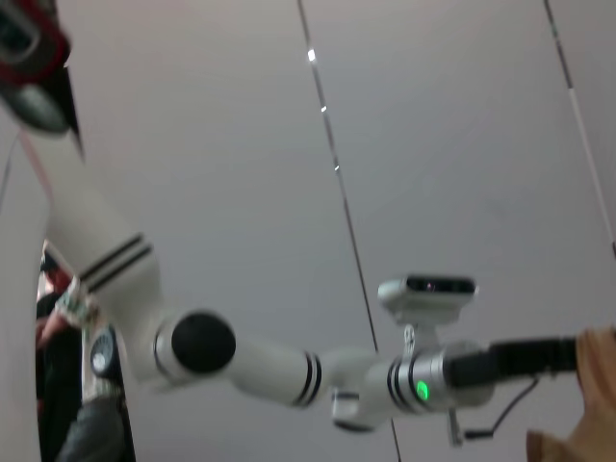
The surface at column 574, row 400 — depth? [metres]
0.920 m or so.
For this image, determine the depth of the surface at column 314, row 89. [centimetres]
The camera is 96.2 cm from the surface at column 314, row 89.
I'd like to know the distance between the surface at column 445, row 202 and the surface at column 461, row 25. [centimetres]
They're about 30.6 cm apart.
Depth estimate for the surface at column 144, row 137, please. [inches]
It's 36.9 in away.
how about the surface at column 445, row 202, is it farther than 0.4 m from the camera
yep
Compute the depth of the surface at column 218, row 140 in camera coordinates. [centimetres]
The depth is 94.2 cm.
